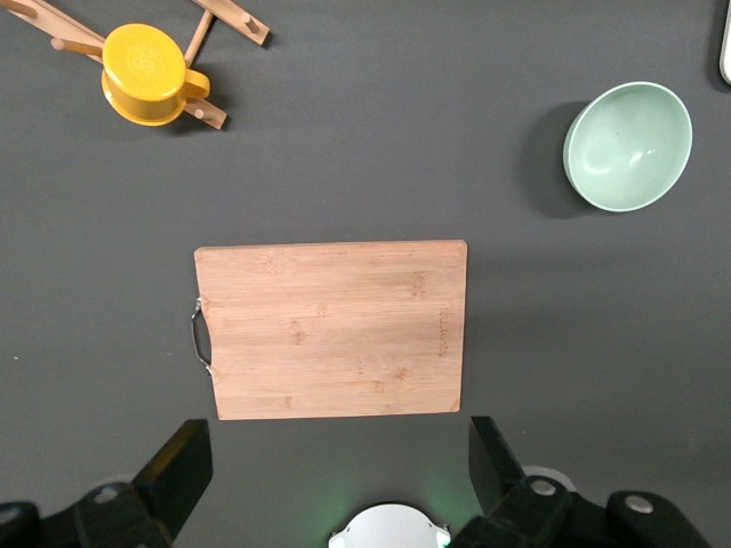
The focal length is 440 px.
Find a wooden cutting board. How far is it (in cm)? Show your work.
Pixel: (326, 330)
Opposite edges: (209, 333), (462, 326)
Span in the image = √((462 − 209)² + (333 − 326)²) = 253 px
Actual span ≈ 32.5 cm
Depth = focal length × actual span ÷ span in the image = 440 × 32.5 ÷ 253 = 56.5 cm
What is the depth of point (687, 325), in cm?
59.3
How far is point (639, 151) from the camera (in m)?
0.510
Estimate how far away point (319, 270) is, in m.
0.543
